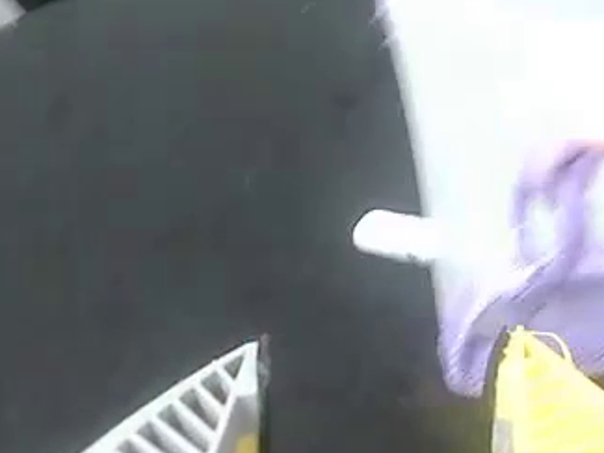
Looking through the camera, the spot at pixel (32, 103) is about 397 mm away.
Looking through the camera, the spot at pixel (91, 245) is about 317 mm away.
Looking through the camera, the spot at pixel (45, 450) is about 256 mm away.
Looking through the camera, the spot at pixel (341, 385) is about 246 mm away.
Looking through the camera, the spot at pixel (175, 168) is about 339 mm away.
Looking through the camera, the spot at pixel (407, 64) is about 348 mm away.
